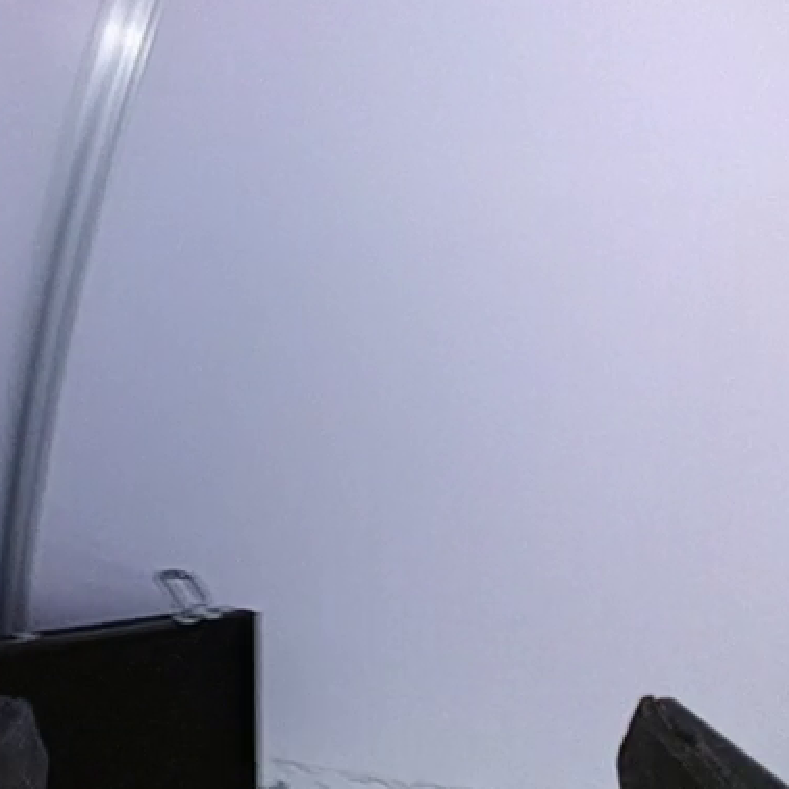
Tell me whether the jaws would still fall short of the black case at (x=142, y=702) once pushed 29cm along their axis.
No.

The black case at (x=142, y=702), left or right of the fingertips, and how much (cm)?
I'd say 10.8cm left.

